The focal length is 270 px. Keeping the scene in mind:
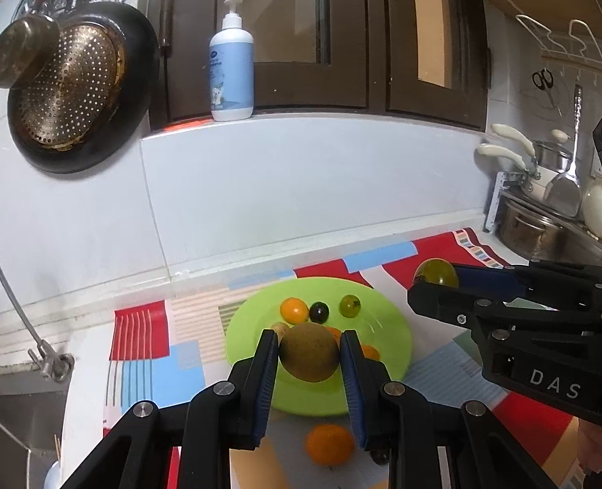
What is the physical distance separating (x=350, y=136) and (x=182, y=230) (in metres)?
0.278

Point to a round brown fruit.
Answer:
(308, 352)

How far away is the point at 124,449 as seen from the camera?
1.73 inches

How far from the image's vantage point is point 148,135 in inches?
11.30

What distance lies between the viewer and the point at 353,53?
0.384 meters

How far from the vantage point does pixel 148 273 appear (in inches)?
13.97

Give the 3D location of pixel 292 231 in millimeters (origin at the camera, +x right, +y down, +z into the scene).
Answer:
(-13, -20, 420)

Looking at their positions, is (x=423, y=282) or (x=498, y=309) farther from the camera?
(x=423, y=282)

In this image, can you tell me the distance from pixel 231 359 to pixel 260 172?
9.46 inches

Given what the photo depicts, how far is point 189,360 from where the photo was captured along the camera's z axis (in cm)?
28.5

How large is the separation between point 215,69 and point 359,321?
0.378 meters

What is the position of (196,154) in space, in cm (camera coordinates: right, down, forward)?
(-13.2, -11.7, 31.7)

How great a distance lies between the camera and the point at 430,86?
45.9 centimetres

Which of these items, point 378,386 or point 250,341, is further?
point 250,341

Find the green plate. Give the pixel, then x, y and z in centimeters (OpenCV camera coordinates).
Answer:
[390, 325], at (11.0, 9.8, 31.3)

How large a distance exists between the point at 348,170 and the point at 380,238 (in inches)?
5.51

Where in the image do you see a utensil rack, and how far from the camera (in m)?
(499,193), 0.525 m

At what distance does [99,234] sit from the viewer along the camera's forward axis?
0.302 metres

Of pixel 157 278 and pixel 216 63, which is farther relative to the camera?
pixel 157 278

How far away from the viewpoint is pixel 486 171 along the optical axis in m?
0.535
